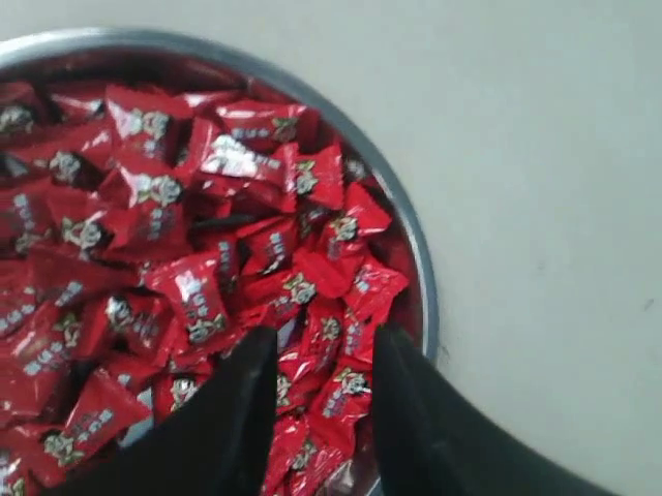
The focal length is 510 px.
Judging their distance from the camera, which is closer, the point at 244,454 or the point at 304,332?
the point at 244,454

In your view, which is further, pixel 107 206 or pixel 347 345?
pixel 347 345

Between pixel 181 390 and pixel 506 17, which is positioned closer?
pixel 181 390

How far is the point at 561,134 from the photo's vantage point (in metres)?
0.289

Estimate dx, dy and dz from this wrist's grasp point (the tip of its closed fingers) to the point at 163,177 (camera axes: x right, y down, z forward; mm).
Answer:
(-59, -50, 63)

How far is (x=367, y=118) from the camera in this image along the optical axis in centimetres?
25.4

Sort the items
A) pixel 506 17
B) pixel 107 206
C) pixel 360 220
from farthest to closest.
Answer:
pixel 506 17, pixel 360 220, pixel 107 206

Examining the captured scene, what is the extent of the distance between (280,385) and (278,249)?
6.0 centimetres

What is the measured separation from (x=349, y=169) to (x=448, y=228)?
0.075 m

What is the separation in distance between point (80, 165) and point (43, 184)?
1.4 cm

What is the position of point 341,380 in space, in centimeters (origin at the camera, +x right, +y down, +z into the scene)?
(0.6, 7.2, 23.8)

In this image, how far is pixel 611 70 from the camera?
0.299m

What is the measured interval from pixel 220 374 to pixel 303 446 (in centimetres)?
15.4

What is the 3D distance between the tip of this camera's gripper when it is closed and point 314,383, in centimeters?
12.3

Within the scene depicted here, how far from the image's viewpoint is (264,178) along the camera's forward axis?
20.1 centimetres

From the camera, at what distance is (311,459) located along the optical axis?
0.229 meters

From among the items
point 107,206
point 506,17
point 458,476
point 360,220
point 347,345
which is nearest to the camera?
point 458,476

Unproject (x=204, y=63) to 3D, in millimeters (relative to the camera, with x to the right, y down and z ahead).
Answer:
(-48, -63, 198)

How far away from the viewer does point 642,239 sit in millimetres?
309

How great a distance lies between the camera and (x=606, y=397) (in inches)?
12.04

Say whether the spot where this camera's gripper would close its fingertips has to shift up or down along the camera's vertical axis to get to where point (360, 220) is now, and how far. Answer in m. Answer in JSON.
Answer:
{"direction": "up", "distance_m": 0.034}

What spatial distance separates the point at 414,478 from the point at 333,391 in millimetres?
165

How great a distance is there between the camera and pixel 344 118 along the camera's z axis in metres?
0.210

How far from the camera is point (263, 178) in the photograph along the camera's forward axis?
0.658 feet

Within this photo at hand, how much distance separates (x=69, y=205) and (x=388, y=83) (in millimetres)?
156

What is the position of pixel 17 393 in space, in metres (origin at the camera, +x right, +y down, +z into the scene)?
(-0.108, 0.058, 0.178)

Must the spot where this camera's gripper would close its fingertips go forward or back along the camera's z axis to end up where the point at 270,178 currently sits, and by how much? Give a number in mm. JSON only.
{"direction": "forward", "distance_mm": 82}
